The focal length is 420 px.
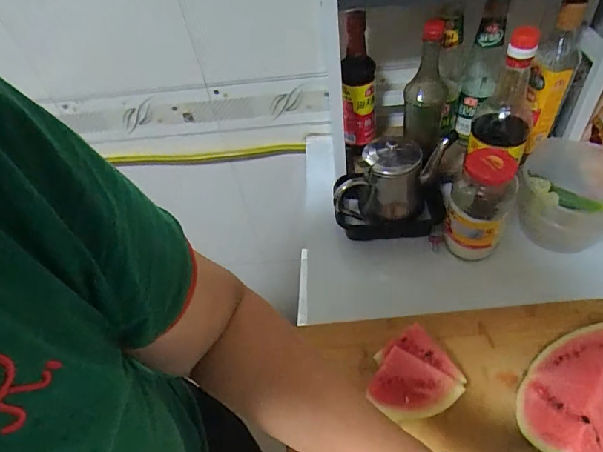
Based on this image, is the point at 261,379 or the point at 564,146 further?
the point at 564,146

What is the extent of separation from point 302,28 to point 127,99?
1.233 feet

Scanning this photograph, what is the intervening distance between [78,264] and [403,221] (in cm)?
52.0

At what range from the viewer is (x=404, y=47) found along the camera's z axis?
0.677m

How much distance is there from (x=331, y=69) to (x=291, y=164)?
23.5 centimetres

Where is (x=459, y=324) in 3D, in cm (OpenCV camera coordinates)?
(21.3, 13.3, 55.2)

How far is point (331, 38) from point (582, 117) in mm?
412

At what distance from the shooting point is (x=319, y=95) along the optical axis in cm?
79.7

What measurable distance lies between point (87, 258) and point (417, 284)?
3.184 feet

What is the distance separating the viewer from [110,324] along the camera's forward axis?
21.9 cm

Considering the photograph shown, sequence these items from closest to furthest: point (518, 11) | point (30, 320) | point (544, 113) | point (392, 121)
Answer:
point (30, 320), point (518, 11), point (544, 113), point (392, 121)

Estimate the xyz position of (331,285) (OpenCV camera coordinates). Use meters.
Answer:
(0.084, 0.168, 1.158)

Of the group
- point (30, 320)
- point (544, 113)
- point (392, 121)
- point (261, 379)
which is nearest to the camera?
point (30, 320)

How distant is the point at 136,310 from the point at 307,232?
0.859 m

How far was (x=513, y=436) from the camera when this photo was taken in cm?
45.9

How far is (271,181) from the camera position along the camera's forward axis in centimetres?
101.3

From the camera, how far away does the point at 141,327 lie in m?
0.238

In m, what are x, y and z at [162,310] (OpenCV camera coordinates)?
(-0.080, 0.049, 0.244)

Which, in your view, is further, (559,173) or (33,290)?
(559,173)

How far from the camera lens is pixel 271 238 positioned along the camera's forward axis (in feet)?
3.694

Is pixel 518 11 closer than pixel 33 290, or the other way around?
pixel 33 290

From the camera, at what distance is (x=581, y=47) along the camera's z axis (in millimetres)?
577

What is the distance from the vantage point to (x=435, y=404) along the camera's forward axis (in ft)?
1.524
